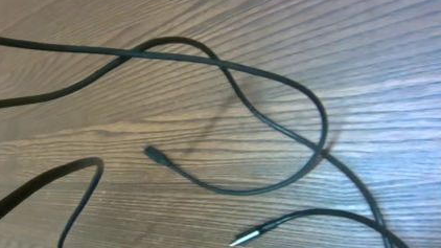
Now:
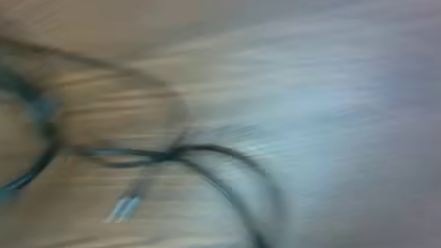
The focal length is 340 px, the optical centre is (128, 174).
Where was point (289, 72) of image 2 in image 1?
[438, 133]
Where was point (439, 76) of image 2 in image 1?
out of view
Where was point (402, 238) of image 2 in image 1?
out of view
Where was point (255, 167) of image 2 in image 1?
[386, 232]
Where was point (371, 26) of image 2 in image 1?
out of view
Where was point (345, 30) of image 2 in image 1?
out of view
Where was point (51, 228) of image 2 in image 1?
out of view
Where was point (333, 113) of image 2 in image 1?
out of view
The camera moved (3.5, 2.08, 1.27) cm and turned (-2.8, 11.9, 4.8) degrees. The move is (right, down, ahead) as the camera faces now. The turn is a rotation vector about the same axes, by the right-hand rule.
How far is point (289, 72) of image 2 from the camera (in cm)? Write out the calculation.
In image 1: (438, 133)
Lens distortion: small
Without the rotation = (438, 133) rotated by (2.8, -11.9, -4.8) degrees = (325, 103)
Parallax in x = 325 − 289 = 36 px
Pixels from centre = 325 − 128 = 197 px
Depth = (focal length × move right − pixels from centre × move ahead) ÷ parallax = (340 × 3.5 − 197 × 1.27) ÷ 36 = (1190 − 250.19) ÷ 36 = 939.81 ÷ 36 = 26.1 cm
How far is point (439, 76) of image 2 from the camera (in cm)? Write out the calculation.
In image 1: out of view, so can't triangulate
Estimated depth ≈ 21.2 cm
